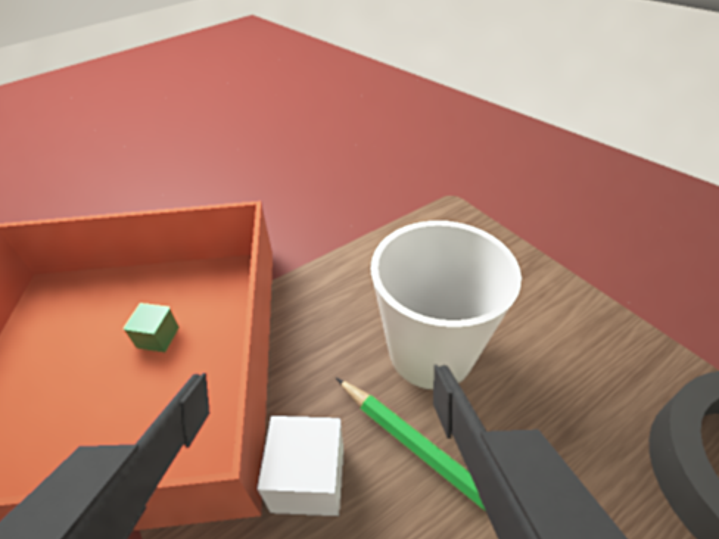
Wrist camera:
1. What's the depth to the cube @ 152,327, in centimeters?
Roughly 27.3 centimeters.
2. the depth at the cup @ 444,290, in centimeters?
Roughly 28.1 centimeters.
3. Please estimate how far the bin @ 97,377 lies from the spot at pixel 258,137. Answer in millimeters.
That's roughly 307 millimeters.
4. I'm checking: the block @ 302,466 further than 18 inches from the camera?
Nope
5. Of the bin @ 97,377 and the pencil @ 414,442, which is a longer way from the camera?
The bin is further away.
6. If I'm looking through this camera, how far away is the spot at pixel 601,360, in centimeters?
27.8 centimeters.
